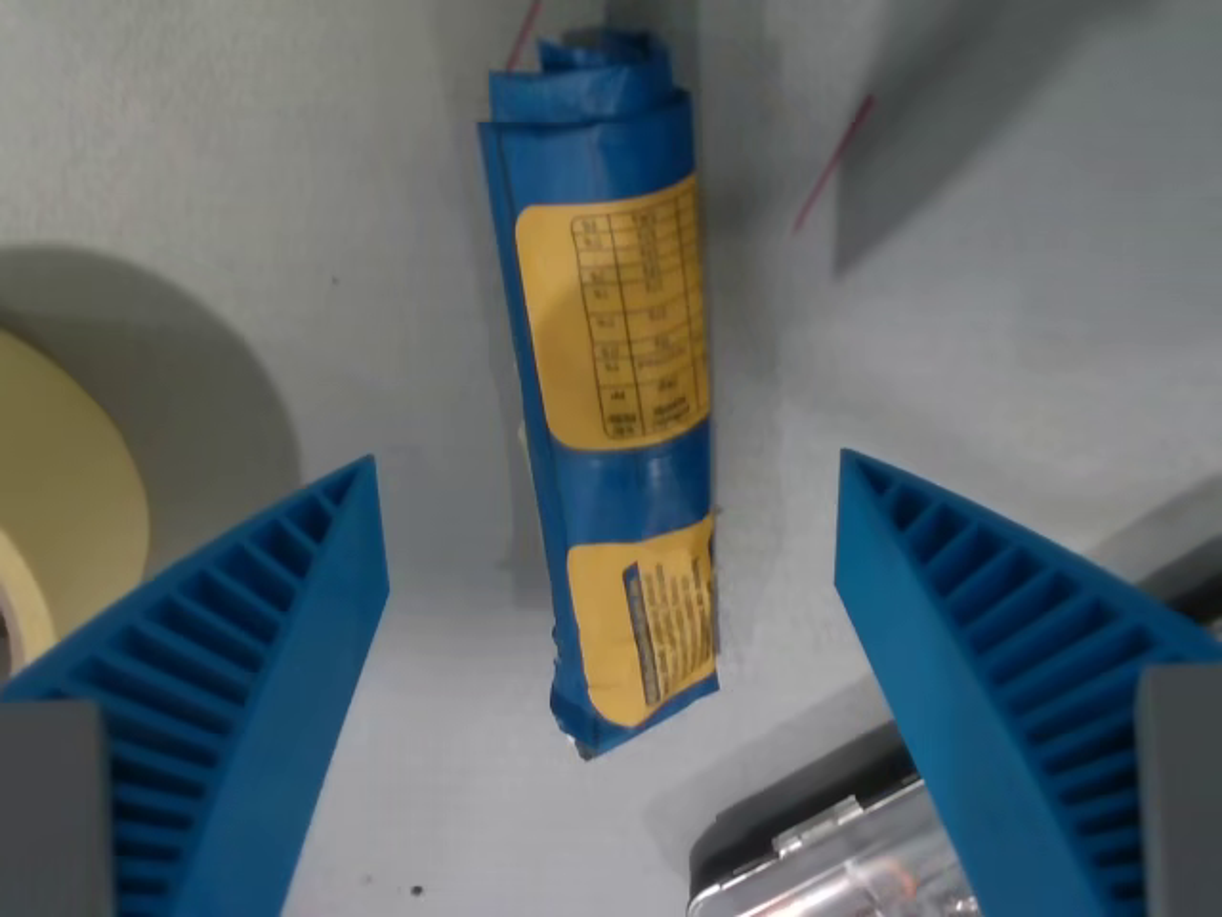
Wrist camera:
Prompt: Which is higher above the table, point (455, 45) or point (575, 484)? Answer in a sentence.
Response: It's point (575, 484).

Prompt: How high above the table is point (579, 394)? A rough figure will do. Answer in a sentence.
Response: Its height is 29 millimeters.

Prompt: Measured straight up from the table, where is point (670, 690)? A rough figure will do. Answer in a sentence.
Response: It's 25 millimeters up.

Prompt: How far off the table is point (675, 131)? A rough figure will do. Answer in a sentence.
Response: It's 26 millimeters up.

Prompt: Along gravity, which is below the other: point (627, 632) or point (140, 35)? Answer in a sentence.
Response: It's point (140, 35).

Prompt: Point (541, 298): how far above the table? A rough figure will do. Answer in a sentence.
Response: Its height is 26 millimeters.

